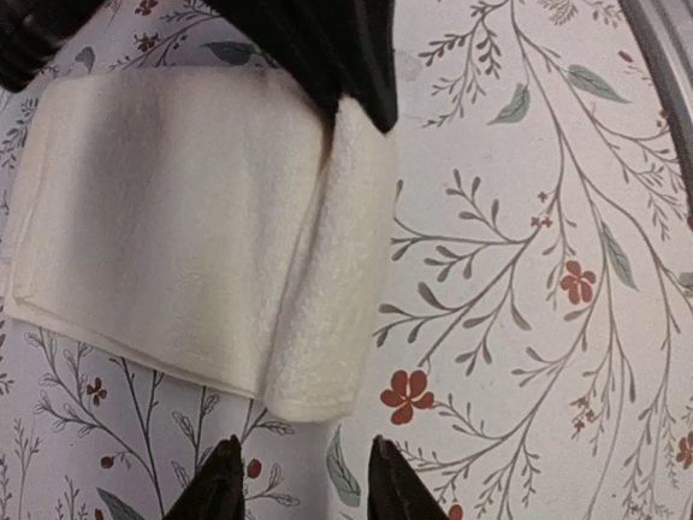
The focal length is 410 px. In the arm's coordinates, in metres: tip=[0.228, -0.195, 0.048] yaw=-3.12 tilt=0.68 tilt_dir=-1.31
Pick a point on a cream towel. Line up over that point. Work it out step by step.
Cream towel: at (196, 231)
Going straight down, the gripper lands at: (331, 420)
Offset right in the image ≈ -0.044 m
Offset up in the image ≈ 0.066 m
Image right, in the arm's axes = (cos(yaw), sin(yaw)) = (cos(-3.12), sin(-3.12)) = (-1.000, -0.022)
Image up, in the arm's axes = (-sin(yaw), cos(yaw)) = (0.022, -1.000)
Move = offset right × image right + offset up × image up = -0.044 × (-1.000, -0.022) + 0.066 × (0.022, -1.000) = (0.045, -0.065) m
New position = tip + move = (0.228, -0.195) + (0.045, -0.065) = (0.273, -0.260) m
Distance to move = √(0.045² + (-0.065)²) = 0.079 m
Lined up before the move (within 0.02 m)? 0.079 ≥ 0.02, so no
